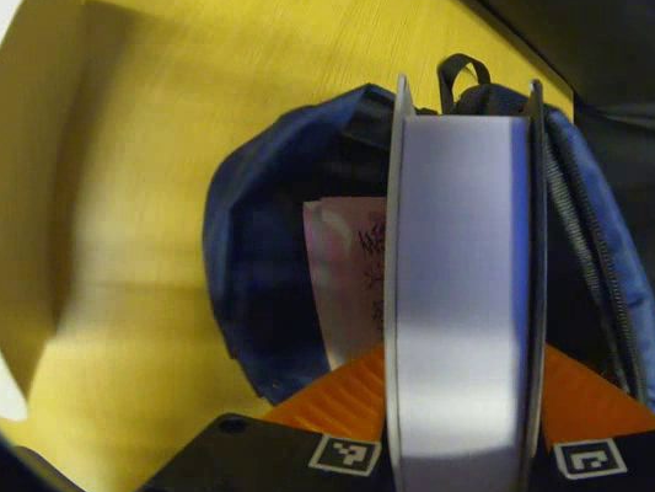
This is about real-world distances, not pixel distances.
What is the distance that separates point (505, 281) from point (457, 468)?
0.06 meters

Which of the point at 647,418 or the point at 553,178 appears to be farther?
the point at 553,178

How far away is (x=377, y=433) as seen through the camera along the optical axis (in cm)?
8.7

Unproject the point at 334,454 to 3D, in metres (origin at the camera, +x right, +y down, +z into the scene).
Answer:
(-0.003, 0.053, 0.077)

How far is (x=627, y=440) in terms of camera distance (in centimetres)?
5.8

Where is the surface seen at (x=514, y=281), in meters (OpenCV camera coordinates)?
(0.041, 0.010, 0.081)

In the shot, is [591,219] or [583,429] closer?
[583,429]

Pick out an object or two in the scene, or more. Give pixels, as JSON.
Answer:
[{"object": "open blue schoolbag", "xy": [254, 258]}, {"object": "pink book", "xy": [347, 271]}, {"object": "yellow table", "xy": [199, 12]}]

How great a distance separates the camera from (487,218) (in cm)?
8.4

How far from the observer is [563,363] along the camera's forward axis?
0.335 feet

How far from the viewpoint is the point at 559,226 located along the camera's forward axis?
4.15 inches

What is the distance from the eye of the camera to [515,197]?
0.08 metres

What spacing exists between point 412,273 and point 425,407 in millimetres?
38

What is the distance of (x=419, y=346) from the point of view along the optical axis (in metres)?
0.09

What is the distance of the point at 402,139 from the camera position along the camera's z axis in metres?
0.09

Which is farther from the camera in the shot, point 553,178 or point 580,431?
point 553,178

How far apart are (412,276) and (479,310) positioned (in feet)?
0.06

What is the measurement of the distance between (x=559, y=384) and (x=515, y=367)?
0.089 feet
